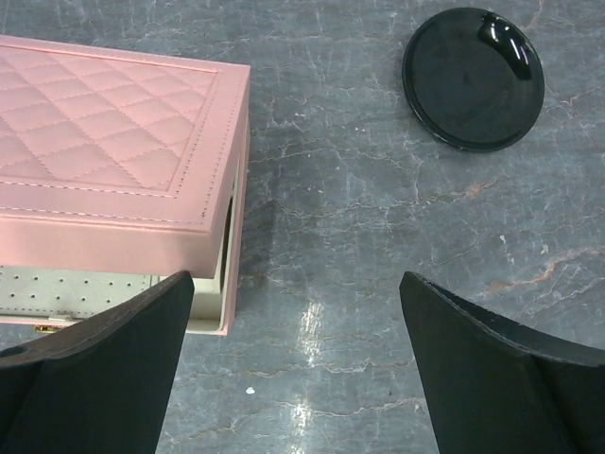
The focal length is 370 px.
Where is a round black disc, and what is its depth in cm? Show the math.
Pixel: (474, 76)
Edge pixels: (421, 26), (526, 131)
Size in pixels = sqrt((526 - 421)**2 + (131 - 26)**2) = 148 px
Real size ~ 14.9 cm
Distance from the camera = focal length * real size / size in pixels = 370 * 14.9 / 148 = 37.2 cm
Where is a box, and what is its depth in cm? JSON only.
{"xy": [125, 144], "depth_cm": 17.3}
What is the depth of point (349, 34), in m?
0.376
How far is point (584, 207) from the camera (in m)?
0.387
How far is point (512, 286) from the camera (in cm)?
37.1
